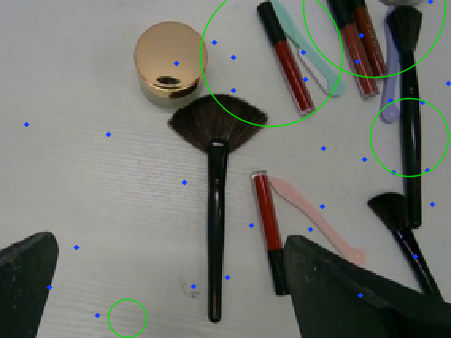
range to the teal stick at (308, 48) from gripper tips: 0.26 metres.
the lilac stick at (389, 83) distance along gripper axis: 0.21 metres.
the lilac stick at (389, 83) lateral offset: 0.18 metres right.
